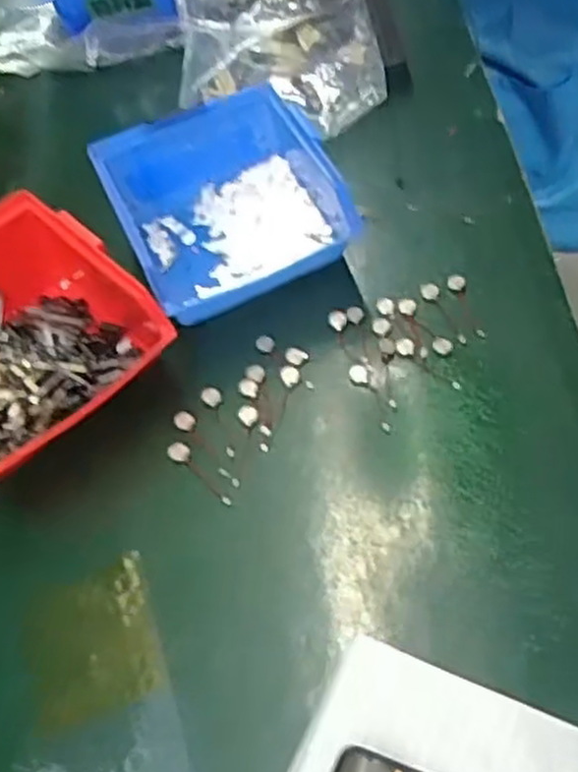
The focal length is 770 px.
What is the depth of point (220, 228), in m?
0.442
